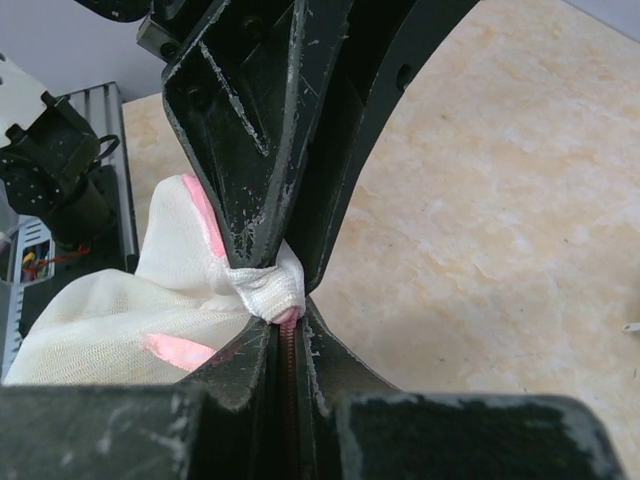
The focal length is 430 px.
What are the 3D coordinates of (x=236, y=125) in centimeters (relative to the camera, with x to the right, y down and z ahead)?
(-2.6, -3.6, 13.4)

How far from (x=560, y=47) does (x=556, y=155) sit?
0.773 ft

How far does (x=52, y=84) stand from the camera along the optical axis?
63.6 cm

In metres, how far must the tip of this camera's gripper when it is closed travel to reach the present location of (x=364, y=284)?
0.265

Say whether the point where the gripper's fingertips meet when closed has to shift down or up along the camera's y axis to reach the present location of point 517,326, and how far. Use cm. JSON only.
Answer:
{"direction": "down", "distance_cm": 5.1}

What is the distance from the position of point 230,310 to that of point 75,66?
65.1 cm

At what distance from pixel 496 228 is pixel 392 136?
0.570 feet

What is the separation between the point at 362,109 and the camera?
0.432ft

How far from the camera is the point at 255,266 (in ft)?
0.383

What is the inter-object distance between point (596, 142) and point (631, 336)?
243 mm

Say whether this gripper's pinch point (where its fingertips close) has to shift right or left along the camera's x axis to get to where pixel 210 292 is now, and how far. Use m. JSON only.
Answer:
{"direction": "left", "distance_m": 0.030}

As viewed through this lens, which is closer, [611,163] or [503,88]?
[611,163]

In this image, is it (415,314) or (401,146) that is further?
(401,146)

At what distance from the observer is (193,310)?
15.4cm

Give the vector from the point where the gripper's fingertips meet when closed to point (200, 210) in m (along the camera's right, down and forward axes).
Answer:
(-0.035, -0.033, 0.014)

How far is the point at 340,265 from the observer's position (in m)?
0.422

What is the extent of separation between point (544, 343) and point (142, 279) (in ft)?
1.056

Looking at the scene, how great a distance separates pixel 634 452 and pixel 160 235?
1.138ft

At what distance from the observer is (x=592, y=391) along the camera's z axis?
0.333m

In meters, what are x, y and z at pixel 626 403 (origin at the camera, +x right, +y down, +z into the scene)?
(0.227, 0.121, 0.326)

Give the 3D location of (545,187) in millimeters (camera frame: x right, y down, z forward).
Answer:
(237, -55, 463)

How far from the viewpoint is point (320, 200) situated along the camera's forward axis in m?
0.130

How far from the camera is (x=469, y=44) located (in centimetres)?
64.7

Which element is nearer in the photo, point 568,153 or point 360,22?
point 360,22

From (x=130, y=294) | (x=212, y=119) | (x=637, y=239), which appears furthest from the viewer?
(x=637, y=239)

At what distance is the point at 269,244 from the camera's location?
0.114 m

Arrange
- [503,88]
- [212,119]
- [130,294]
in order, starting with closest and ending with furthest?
[212,119], [130,294], [503,88]
